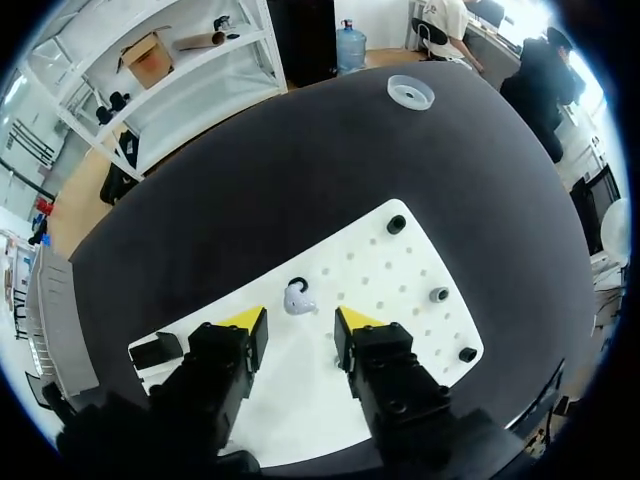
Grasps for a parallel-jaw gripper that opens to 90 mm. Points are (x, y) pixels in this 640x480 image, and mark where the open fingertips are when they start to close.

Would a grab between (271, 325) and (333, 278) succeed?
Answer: Yes

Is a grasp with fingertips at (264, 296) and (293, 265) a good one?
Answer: No

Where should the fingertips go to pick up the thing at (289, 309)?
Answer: [[272, 319], [331, 281]]

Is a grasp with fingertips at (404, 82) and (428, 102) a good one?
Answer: No

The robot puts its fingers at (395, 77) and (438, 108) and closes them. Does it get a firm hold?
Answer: Yes

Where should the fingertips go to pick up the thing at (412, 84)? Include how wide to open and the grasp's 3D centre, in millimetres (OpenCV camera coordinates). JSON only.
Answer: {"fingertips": [[378, 88], [434, 94]], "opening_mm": 82, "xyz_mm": [127, -180, 200]}

